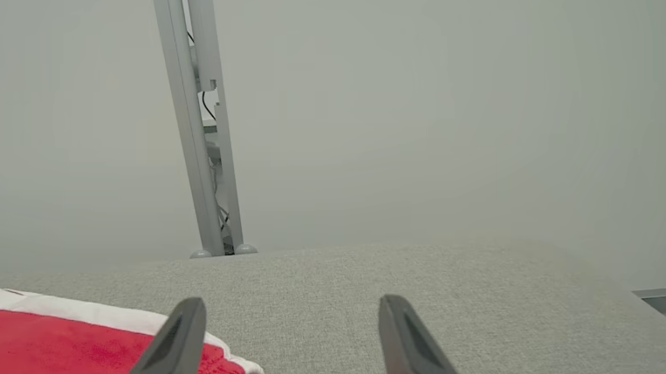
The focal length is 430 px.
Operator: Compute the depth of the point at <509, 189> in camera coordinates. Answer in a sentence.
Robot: I'd say 761 mm.
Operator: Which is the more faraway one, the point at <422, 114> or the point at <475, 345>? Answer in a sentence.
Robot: The point at <422, 114> lies farther out.
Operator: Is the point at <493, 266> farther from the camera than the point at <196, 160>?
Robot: No
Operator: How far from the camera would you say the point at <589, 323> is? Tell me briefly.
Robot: Depth: 311 mm.
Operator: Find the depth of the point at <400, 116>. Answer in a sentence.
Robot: The depth is 698 mm.
